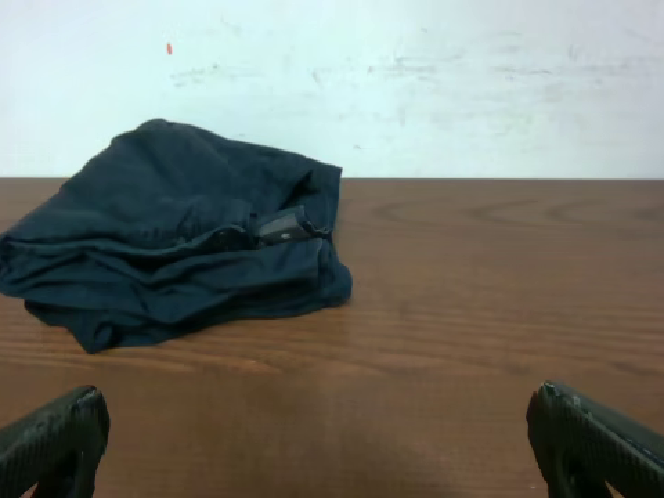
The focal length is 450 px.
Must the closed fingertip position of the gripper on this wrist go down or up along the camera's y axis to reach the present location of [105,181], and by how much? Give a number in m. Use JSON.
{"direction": "up", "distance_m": 0.089}

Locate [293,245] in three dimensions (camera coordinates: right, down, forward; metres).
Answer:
(-0.029, -0.003, 0.336)

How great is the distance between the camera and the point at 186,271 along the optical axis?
12.63 inches

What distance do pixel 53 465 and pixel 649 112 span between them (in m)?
0.705

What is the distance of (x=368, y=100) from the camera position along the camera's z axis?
56.6cm

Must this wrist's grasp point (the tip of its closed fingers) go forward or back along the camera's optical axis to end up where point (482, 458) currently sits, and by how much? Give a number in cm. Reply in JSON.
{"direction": "forward", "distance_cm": 17.2}

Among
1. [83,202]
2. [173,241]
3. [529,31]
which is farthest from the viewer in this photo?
[529,31]

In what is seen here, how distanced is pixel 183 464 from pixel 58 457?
0.682ft

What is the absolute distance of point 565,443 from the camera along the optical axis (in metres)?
0.083

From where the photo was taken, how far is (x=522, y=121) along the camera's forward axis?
1.903 ft

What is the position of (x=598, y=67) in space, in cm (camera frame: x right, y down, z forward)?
(32.1, -22.0, 54.6)

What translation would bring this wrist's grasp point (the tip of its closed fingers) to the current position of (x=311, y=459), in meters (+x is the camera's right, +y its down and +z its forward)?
(-0.009, 0.091, 0.170)

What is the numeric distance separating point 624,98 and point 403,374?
486mm

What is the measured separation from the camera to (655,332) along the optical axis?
36.1 centimetres

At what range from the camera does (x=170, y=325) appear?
13.17 inches

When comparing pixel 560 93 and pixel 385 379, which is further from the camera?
pixel 560 93

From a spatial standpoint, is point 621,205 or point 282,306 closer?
point 282,306

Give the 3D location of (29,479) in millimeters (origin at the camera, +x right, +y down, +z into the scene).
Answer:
(-49, 37, 70)

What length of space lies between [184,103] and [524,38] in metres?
0.421

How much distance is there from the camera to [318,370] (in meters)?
0.324

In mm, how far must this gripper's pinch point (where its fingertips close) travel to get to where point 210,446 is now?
208

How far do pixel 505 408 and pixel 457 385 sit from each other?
34mm

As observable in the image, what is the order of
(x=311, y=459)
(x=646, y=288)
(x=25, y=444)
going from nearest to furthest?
1. (x=25, y=444)
2. (x=311, y=459)
3. (x=646, y=288)

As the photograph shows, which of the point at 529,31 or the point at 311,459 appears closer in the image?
the point at 311,459

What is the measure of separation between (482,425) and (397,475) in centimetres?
6.7

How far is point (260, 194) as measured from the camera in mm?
439

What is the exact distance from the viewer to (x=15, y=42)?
53.2 cm
